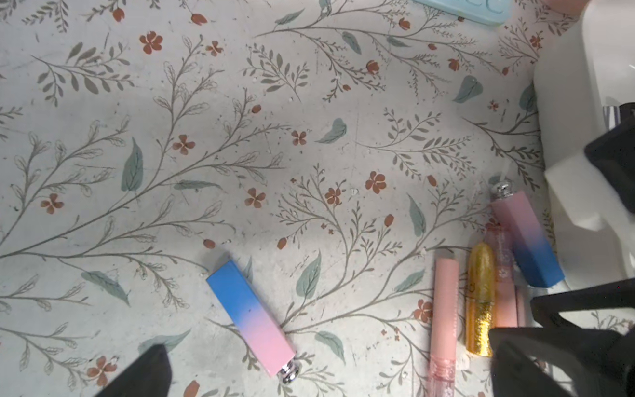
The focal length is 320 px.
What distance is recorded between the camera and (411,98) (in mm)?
266

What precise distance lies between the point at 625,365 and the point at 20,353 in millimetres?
297

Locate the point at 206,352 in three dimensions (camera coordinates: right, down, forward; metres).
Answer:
(-0.070, 0.091, 0.217)

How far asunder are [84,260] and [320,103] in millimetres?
189

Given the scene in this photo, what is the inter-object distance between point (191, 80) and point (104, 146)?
0.072m

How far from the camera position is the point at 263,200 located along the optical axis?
23.6cm

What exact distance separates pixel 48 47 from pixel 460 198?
1.058 feet

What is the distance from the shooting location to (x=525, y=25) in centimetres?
29.8

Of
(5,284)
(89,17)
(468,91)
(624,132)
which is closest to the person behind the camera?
(624,132)

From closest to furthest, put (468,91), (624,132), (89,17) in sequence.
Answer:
(624,132) → (89,17) → (468,91)

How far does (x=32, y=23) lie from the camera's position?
0.750 ft

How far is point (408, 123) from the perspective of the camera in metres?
0.263

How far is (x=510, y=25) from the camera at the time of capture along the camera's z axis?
0.968ft

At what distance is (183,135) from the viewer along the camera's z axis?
0.233 m

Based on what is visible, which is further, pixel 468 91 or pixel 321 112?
pixel 468 91

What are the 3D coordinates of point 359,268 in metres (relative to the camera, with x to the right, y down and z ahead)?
(0.031, 0.047, 0.239)

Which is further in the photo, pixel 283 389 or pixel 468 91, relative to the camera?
pixel 468 91

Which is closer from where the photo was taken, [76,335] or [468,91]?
[76,335]

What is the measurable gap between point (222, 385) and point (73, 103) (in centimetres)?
20.3

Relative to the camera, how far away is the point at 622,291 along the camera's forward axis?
0.159 m

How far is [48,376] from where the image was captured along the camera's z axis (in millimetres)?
203

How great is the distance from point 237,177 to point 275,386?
133mm

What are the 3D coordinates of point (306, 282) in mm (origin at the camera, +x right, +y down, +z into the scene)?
(-7, 55, 232)
